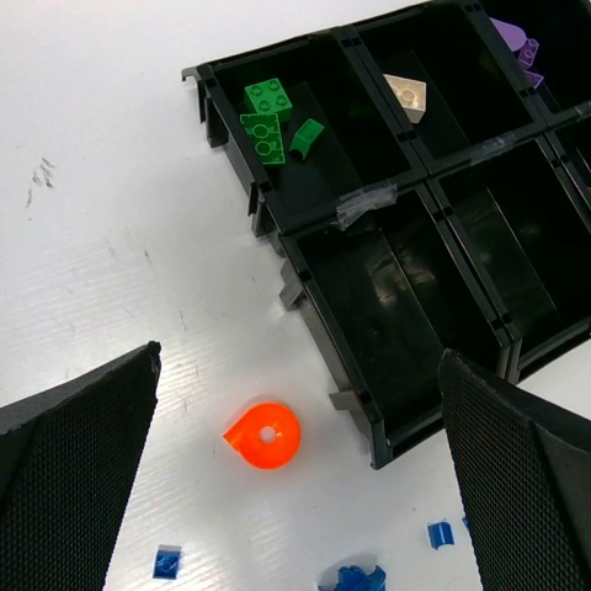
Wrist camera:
* **end effector lateral offset to the green brick @ (266, 97):** 4.1 cm left
* **the green brick @ (266, 97) forward offset from the gripper tips along the gripper's pointing direction:** 31.3 cm
* **the orange round lego @ (266, 436) distance to camera:** 35.7 cm
* **camera depth of the blue lego @ (438, 532):** 37.6 cm
* **lateral gap from the gripper to the orange round lego @ (266, 436):** 3.2 cm left
